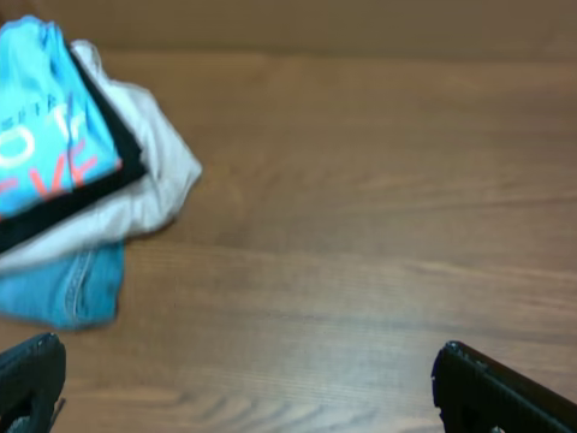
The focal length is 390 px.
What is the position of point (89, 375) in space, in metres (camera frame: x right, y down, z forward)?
(-0.202, 0.161, 0.376)

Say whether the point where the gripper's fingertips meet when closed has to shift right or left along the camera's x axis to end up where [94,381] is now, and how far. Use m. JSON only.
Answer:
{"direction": "left", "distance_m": 0.185}

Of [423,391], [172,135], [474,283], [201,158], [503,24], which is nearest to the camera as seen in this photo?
[423,391]

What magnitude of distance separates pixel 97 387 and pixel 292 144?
14.89 inches

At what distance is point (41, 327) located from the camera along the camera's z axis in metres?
0.398

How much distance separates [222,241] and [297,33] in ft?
1.241

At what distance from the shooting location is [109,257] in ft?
1.420

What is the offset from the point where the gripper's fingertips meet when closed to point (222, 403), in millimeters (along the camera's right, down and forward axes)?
(-54, 147, 277)

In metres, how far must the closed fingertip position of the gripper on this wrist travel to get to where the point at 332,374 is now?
0.325

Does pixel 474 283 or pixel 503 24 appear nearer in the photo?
pixel 474 283

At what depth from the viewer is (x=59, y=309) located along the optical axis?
377 mm

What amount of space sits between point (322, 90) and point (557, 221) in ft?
1.164

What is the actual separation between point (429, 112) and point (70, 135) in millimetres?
482

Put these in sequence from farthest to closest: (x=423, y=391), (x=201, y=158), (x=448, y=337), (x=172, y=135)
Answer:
(x=201, y=158) → (x=172, y=135) → (x=448, y=337) → (x=423, y=391)

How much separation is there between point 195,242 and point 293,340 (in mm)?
163

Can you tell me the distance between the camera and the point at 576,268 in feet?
1.524

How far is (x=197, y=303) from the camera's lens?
0.422m

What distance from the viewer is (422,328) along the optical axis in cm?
42.0

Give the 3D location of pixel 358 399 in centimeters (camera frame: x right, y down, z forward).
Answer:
(6.6, 17.6, 38.0)

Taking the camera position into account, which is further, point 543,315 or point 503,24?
point 503,24

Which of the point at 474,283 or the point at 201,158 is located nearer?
the point at 474,283

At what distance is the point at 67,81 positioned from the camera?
0.382m

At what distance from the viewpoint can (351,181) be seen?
52.0cm

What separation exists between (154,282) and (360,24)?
491 millimetres

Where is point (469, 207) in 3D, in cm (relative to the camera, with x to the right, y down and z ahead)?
(22.2, -1.1, 50.4)

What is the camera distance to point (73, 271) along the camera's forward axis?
0.402 m

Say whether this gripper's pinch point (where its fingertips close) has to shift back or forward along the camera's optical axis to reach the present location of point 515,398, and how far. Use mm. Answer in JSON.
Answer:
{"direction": "back", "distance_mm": 23}
